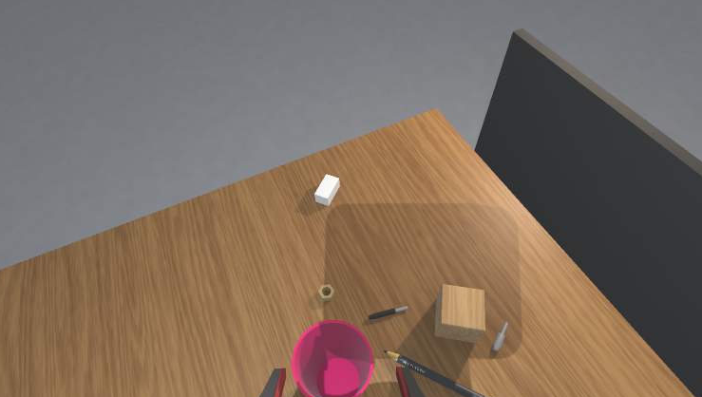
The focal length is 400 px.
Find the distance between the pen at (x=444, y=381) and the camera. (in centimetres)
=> about 47.9 cm
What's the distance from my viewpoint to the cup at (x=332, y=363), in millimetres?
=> about 499 mm
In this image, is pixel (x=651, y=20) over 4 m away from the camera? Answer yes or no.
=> no
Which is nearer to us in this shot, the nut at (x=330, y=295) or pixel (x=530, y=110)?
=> the nut at (x=330, y=295)
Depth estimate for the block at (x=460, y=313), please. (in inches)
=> about 19.0 in
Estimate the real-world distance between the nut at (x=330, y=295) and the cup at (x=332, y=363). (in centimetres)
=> about 8.6 cm
